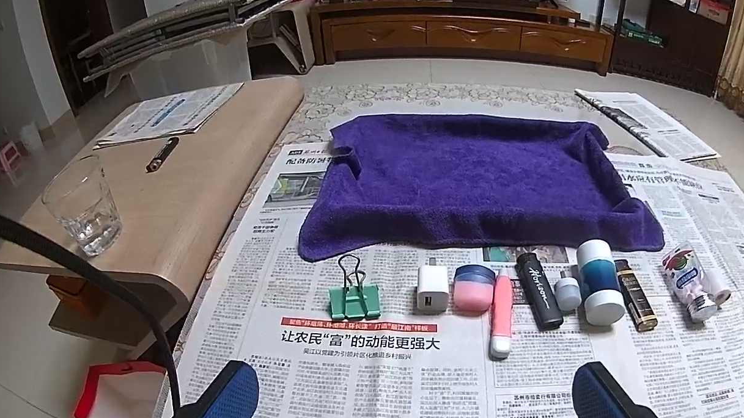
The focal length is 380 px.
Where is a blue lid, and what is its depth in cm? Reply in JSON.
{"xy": [471, 272], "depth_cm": 32.1}
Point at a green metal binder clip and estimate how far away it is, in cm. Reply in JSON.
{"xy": [356, 300], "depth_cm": 31.1}
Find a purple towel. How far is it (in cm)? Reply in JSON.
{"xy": [407, 179], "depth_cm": 44.0}
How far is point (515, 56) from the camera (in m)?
2.00
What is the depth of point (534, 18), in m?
1.85
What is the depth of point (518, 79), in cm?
182.0
